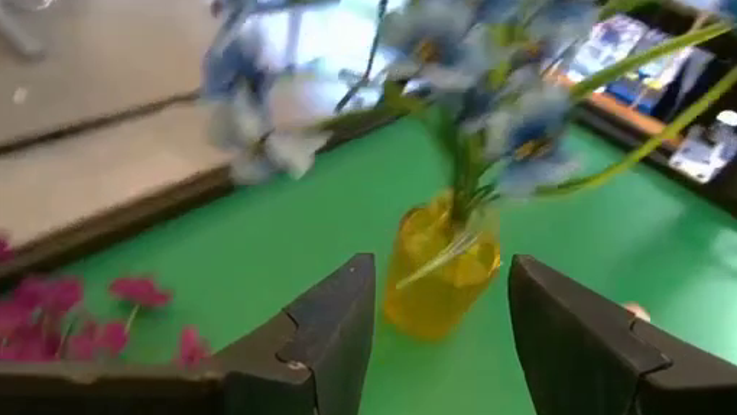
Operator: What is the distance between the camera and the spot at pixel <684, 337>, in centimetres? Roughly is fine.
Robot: 41 cm
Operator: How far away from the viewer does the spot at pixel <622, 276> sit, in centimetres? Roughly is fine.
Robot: 45 cm
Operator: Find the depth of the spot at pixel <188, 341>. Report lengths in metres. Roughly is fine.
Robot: 0.30 m
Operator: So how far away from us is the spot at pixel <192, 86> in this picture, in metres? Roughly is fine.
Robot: 2.07 m
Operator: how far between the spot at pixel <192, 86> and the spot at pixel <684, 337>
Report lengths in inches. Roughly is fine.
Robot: 81 in
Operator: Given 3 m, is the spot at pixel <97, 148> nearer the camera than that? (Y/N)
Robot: Y
